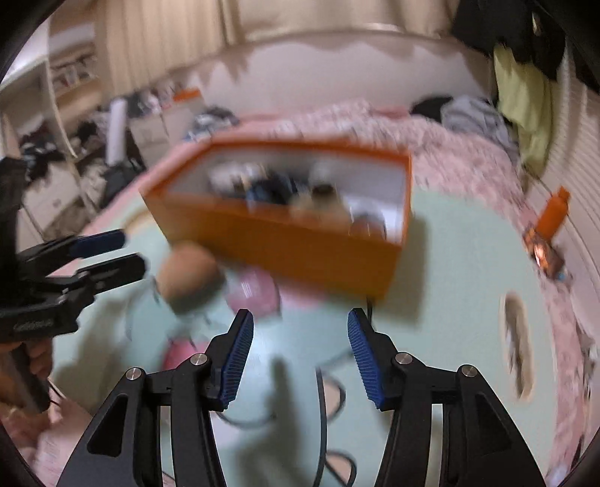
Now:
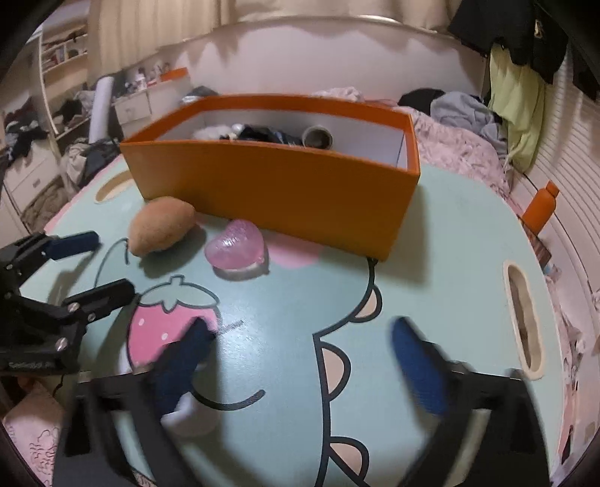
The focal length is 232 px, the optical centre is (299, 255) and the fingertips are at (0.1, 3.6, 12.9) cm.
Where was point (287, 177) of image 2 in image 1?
[293, 242]
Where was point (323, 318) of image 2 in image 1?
[324, 353]
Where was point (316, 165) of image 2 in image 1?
[317, 236]
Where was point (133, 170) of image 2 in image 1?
[156, 216]
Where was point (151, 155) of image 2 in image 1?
[172, 207]
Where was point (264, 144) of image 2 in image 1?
[273, 216]
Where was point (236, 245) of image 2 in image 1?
[252, 295]
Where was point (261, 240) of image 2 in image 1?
[273, 289]
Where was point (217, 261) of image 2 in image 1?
[236, 306]
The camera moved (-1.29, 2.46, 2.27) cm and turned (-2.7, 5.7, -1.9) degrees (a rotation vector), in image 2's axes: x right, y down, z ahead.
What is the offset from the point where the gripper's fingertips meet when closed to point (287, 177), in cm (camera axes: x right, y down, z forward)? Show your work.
Match in image 1: (293, 242)
Lens distortion: small
Without the rotation = (293, 242) rotated by (2.7, -5.7, 1.9) degrees = (270, 230)
Disparity in y = 230 - 177 = 53 px
Pixels from centre = 230 - 255 = -25 px
Depth = (focal length * move down - pixels from centre * move ahead) / disparity = (232 * 2.46 - (-25) * 2.27) / 53 = (570.72 - (-56.75)) / 53 = 627.47 / 53 = 11.8 cm
Right of the camera ~ -0.7 cm
Down from the camera ~ -4.1 cm
Offset = (right, down, depth) - fingertips = (-0.7, -4.1, 11.8) - (0.1, 3.6, 12.9) = (-0.8, -7.7, -1.1) cm
Would the fingertips close on that exact spot? no
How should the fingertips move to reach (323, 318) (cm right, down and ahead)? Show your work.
Match in image 1: (324, 353)
Lens distortion: small
Without the rotation = (324, 353) rotated by (2.7, -5.7, 1.9) degrees = (298, 340)
Disparity in x = 298 - 323 = -25 px
Pixels from centre = 298 - 299 = -1 px
Depth = (focal length * move right - pixels from centre * move ahead) / disparity = (232 * (-1.29) - (-1) * 2.27) / (-25) = (-299.28 - (-2.27)) / (-25) = -297.01 / (-25) = 11.9 cm
Right of the camera ~ 1.2 cm
Down from the camera ~ 3.4 cm
Offset = (right, down, depth) - fingertips = (1.2, 3.4, 11.9) - (0.1, 3.6, 12.9) = (1.1, -0.2, -1.0) cm
Would the fingertips close on that exact spot? yes
